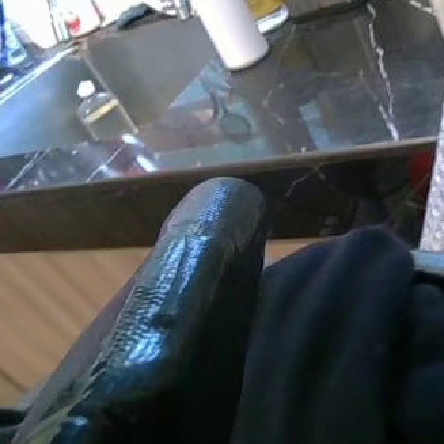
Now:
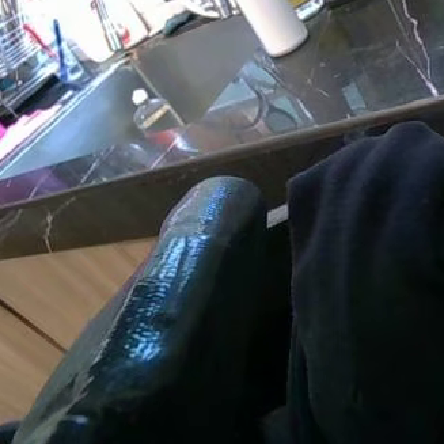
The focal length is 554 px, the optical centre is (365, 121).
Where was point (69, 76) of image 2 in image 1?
[10, 60]
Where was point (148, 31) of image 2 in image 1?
[101, 21]
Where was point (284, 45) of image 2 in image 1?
[243, 59]
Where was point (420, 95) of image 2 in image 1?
[380, 137]
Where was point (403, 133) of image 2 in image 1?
[359, 240]
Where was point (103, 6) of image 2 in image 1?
out of view
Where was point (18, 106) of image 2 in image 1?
out of view
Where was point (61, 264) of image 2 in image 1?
out of view
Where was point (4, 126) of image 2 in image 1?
out of view
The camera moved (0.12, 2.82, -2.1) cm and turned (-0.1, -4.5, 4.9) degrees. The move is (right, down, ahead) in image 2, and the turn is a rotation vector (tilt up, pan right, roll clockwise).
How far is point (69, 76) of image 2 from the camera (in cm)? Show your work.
In image 1: (10, 60)
Lens distortion: small
Corrected for the turn = (10, 60) rotated by (0.1, 4.5, -4.9) degrees = (65, 89)
Shift in y = 89 − 76 = 13 px
Pixels from centre = 89 − 121 = -32 px
Depth = (focal length × move down − pixels from centre × move ahead) / shift = (554 × 2.82 − (-32) × (-2.1)) / 13 = (1562.28 − 67.2) / 13 = 1495.08 / 13 = 115.0 cm
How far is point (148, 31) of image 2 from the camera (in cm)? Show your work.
In image 1: (101, 21)
Lens distortion: small
Corrected for the turn = (101, 21) rotated by (0.1, 4.5, -4.9) degrees = (145, 44)
Shift in y = 44 − 31 = 13 px
Pixels from centre = 44 − 121 = -77 px
Depth = (focal length × move down − pixels from centre × move ahead) / shift = (554 × 2.82 − (-77) × (-2.1)) / 13 = (1562.28 − 161.7) / 13 = 1400.58 / 13 = 107.7 cm
